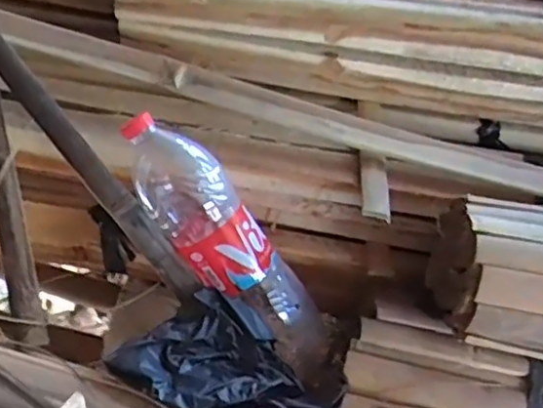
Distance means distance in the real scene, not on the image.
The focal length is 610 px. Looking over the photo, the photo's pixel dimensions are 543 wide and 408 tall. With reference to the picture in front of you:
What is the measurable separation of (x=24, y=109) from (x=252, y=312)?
31.9 centimetres

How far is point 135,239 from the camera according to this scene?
23.82 inches

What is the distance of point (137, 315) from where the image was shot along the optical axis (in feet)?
2.36

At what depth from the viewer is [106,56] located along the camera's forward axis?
0.64 m

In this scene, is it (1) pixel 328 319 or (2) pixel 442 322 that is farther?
(1) pixel 328 319

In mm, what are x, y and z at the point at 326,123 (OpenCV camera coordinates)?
(56, -83, 651)

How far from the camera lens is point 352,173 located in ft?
2.13

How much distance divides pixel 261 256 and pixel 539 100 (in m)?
0.36

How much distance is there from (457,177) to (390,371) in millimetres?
211

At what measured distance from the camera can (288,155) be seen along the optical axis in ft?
2.12

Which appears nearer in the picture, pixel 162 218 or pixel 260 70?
pixel 162 218

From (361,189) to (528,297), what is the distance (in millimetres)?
185

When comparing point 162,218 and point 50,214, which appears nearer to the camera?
point 162,218

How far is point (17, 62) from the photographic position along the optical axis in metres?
0.63

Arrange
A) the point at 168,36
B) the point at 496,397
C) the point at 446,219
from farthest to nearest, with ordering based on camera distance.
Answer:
the point at 168,36 > the point at 446,219 > the point at 496,397

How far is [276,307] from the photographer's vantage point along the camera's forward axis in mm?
627

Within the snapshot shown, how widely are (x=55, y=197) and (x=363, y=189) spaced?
35.1cm

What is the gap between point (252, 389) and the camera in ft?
1.70

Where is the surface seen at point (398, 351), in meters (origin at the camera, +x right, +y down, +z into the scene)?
(0.120, 0.141, 0.587)

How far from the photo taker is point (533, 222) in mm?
555

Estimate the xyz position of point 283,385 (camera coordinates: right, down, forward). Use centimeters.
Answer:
(1.0, 15.9, 53.2)

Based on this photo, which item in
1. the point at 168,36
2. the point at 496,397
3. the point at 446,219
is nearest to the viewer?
the point at 496,397

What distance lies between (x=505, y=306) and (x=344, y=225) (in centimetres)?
21.2
